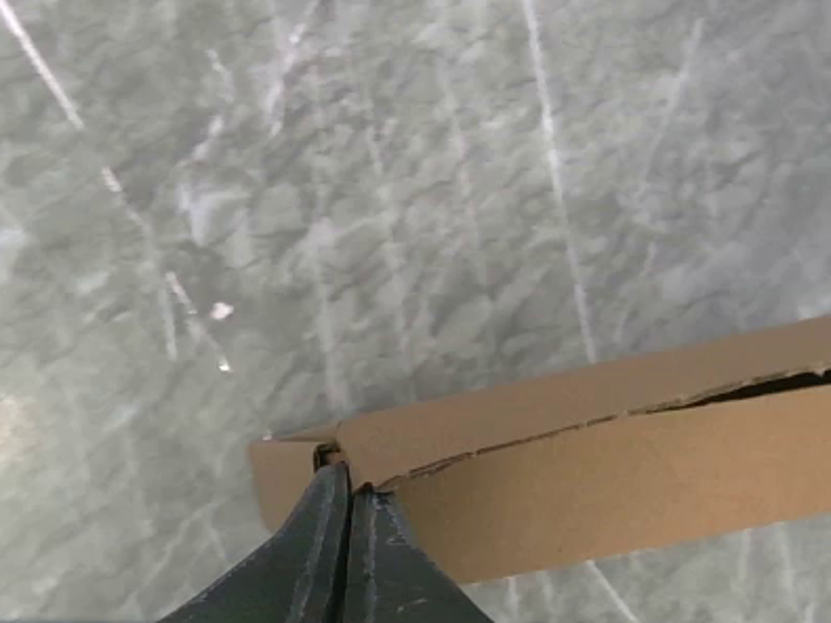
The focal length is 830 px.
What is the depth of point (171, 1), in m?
0.29
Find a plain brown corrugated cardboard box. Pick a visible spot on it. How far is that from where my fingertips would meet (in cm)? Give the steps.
Where the fingertips would meet: pixel (357, 488), depth ≈ 14.9 cm
Plain brown corrugated cardboard box: pixel (653, 449), depth ≈ 17.2 cm
Ahead = object depth - fingertip depth = 17.2 - 14.9 = 2.3 cm
Right of the fingertips ≈ 6.1 cm
Down from the fingertips ≈ -0.5 cm
Distance = √(ahead² + right² + down²) = √(2.3² + 6.1² + (-0.5)²) = 6.5 cm
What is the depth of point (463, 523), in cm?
16.6
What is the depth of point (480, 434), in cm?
16.0
